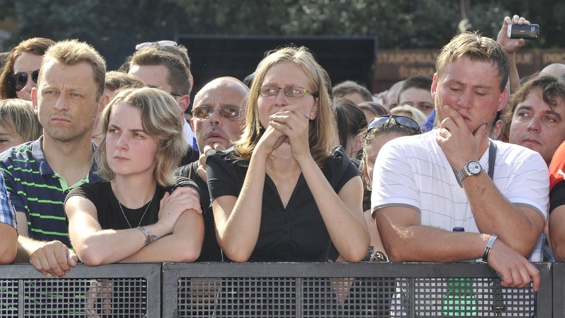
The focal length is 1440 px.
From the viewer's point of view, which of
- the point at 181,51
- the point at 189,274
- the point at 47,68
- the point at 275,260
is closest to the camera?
the point at 189,274

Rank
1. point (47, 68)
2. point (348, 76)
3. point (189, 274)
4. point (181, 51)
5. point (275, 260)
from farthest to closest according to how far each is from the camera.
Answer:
point (348, 76), point (181, 51), point (47, 68), point (275, 260), point (189, 274)

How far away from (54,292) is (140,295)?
35cm

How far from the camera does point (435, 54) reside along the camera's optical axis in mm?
25312

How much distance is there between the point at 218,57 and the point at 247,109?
65.1ft

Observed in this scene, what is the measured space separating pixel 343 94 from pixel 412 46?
98.7ft

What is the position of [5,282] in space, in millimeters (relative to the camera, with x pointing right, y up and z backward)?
(-1030, -460, -5363)

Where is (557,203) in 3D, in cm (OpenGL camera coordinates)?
(120, -19, -629)

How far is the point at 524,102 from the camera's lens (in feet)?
27.8

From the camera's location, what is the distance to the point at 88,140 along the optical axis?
7730 mm

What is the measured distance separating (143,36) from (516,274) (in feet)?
148

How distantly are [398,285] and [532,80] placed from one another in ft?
11.9

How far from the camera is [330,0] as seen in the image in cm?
4272

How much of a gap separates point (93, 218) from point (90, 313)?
0.98 m

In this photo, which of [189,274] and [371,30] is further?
[371,30]

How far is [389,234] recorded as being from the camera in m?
6.14

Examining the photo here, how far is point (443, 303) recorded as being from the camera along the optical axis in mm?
5312

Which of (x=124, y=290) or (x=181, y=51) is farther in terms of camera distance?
(x=181, y=51)

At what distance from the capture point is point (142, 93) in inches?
274

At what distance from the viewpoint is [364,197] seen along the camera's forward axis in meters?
8.86

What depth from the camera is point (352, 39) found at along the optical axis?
2644 cm

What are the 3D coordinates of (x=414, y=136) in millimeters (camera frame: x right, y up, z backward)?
(618, 106, -6781)

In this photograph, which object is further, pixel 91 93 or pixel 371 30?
pixel 371 30
